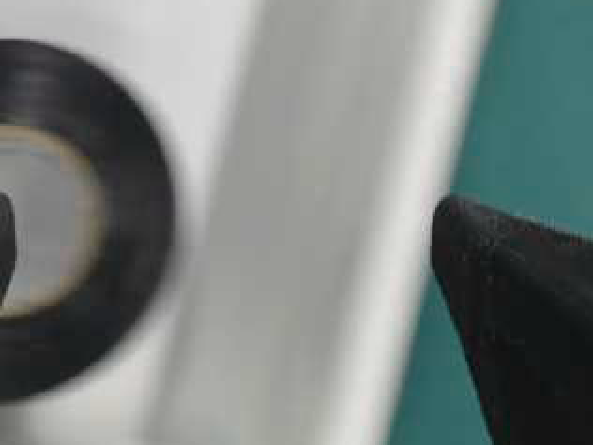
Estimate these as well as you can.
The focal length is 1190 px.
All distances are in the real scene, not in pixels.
### The spot at pixel column 197, row 160 to the spot at pixel column 211, row 301, how far?
About 1.1 inches

### Tell me the distance between the camera and the spot at pixel column 121, row 162.
About 8.8 inches

### For this image, determine the depth of the spot at pixel column 51, row 323.
About 8.7 inches

